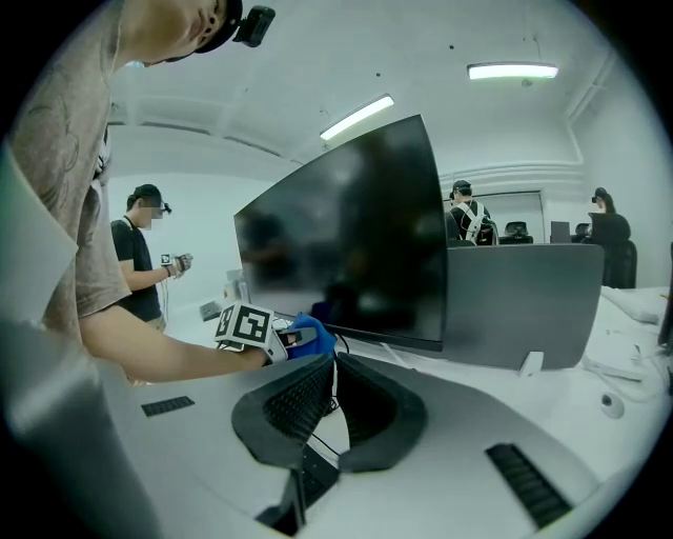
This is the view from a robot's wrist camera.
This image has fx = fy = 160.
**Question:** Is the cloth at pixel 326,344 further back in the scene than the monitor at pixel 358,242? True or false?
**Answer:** true

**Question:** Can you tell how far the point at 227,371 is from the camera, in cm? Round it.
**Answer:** 18 centimetres

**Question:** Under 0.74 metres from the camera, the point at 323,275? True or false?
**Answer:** true

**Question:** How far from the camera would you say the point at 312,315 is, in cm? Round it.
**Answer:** 37 centimetres

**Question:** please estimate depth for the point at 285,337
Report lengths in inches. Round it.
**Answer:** 11 inches

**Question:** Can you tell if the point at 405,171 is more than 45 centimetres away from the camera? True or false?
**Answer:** false

